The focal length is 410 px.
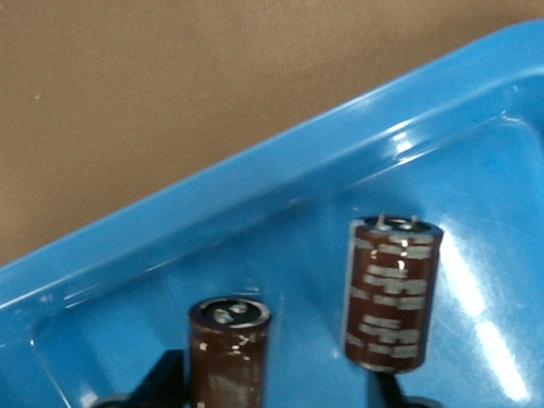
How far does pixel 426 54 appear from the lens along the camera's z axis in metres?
0.136

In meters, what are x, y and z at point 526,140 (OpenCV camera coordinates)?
(0.085, -0.022, 0.133)

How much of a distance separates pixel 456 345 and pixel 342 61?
0.112 m

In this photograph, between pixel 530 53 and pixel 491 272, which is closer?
pixel 530 53

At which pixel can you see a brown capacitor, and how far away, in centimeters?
(228, 377), 13.0 centimeters

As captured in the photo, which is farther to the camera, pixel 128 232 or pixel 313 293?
pixel 313 293

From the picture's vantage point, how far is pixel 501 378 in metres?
0.147

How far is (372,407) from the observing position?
0.140 metres

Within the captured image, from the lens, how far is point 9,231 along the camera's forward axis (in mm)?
173

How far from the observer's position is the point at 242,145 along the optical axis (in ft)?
0.495

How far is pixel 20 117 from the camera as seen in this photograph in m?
0.164

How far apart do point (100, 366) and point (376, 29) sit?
16.8cm

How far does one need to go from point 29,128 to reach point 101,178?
0.033 m

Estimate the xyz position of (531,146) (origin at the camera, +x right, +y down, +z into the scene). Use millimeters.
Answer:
(87, -20, 133)

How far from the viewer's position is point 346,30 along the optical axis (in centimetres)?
13.9

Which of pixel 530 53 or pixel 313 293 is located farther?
pixel 313 293

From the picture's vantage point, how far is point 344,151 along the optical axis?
0.373 ft

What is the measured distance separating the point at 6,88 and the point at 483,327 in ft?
0.653
